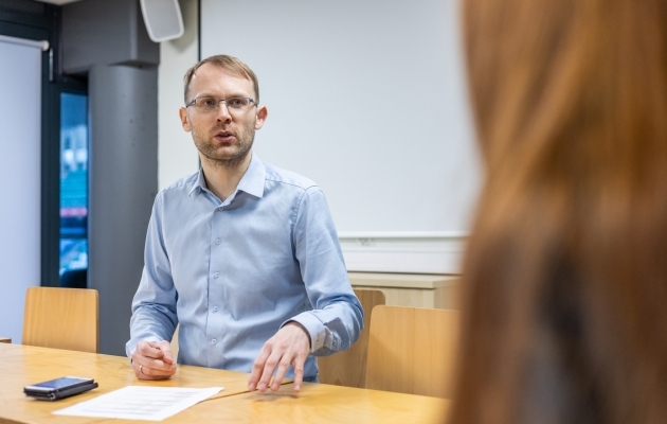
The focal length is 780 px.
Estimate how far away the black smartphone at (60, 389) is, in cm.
186.5
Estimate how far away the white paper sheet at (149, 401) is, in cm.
175.5
